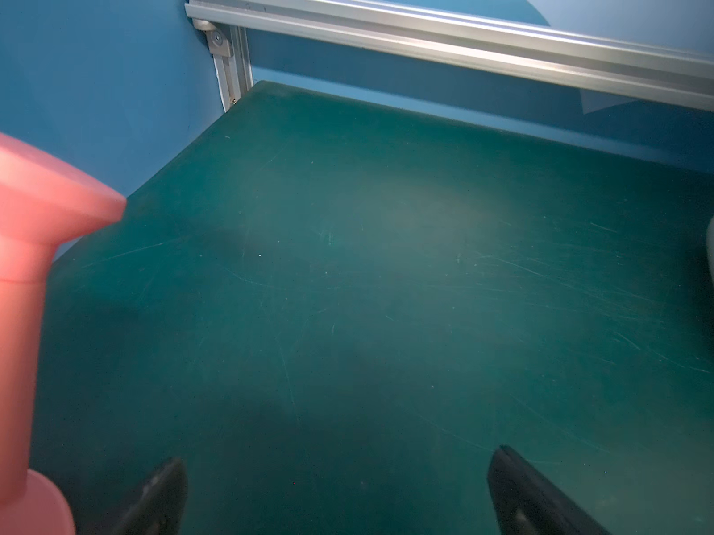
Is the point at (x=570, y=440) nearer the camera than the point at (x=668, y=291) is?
Yes.
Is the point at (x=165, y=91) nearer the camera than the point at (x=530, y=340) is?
No.
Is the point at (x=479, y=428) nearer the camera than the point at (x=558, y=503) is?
No.
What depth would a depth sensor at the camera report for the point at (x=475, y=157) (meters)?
0.315 m.
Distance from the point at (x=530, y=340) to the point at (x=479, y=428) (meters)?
0.067 m.
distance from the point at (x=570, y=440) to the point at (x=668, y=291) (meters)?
0.150 m.
